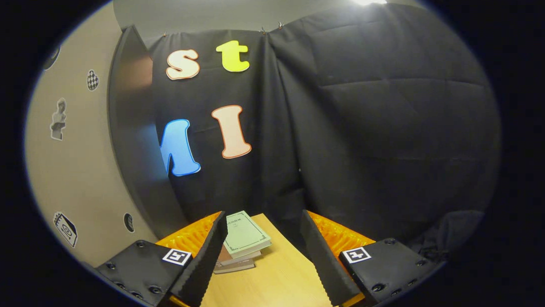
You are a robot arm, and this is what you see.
sensor-to-pixel [326, 46] distance:
581 millimeters.
range to pixel [371, 80]:
496 millimeters.
camera range to pixel [139, 94]:
315 millimeters.
camera-to-pixel [128, 149] distance:
245 millimeters.
viewer distance to pixel [379, 84]:
476 millimeters.
depth of pixel [240, 229]:
574 millimeters.
pixel [313, 112] distance to camera:
719 millimeters.
